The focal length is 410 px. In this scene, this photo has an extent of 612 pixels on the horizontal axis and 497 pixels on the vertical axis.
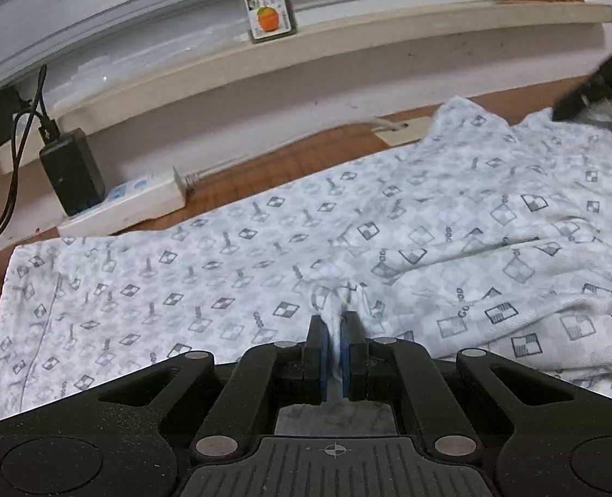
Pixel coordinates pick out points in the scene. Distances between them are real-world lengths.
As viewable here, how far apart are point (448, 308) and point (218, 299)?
0.106m

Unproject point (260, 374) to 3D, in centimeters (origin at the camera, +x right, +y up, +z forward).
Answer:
(-1.0, -2.7, 8.6)

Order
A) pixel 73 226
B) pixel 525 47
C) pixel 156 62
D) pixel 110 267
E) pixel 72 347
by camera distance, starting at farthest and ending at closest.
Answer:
pixel 525 47 → pixel 156 62 → pixel 73 226 → pixel 110 267 → pixel 72 347

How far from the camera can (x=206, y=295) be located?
0.201 metres

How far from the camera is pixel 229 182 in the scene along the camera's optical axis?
14.90 inches

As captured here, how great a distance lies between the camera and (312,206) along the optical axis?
0.268m

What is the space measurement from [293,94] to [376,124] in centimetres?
9.5

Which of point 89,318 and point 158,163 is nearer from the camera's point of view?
point 89,318

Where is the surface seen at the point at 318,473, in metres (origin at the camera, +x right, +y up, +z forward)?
(0.001, -0.034, 0.056)

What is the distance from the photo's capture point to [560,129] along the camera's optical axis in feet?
0.894

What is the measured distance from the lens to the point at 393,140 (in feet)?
1.236

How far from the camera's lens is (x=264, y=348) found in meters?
0.100

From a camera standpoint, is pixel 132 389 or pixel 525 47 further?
pixel 525 47

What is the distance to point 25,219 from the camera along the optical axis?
39.9 centimetres

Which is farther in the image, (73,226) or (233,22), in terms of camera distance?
(233,22)

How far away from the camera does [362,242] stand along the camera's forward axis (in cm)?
19.9

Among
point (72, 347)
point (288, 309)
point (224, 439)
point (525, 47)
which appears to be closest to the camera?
point (224, 439)

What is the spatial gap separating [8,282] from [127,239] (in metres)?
0.099

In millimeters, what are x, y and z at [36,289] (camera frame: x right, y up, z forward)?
(-188, -31, 239)

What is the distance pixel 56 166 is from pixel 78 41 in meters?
0.183

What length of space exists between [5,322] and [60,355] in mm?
64

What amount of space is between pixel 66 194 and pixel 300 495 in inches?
14.01

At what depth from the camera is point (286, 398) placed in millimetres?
95
